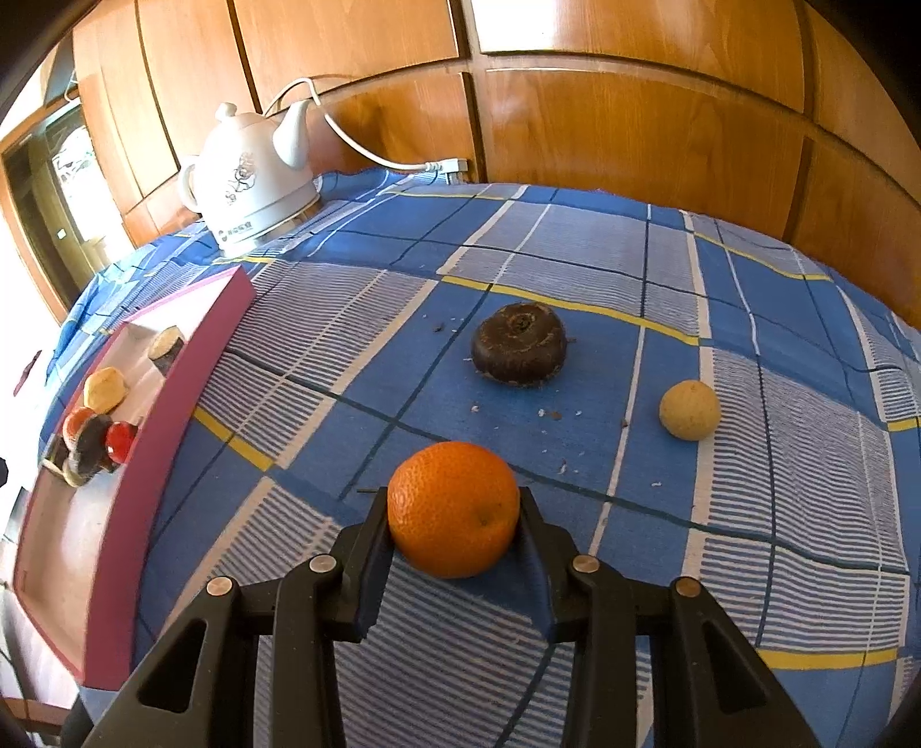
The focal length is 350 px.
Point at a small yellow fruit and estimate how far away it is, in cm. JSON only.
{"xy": [689, 408], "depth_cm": 12.0}
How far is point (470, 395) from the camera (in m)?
0.159
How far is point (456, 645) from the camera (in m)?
0.094
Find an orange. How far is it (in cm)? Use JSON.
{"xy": [452, 497], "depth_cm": 9.2}
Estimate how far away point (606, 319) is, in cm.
18.0
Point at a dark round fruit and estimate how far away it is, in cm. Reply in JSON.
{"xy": [519, 346], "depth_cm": 14.8}
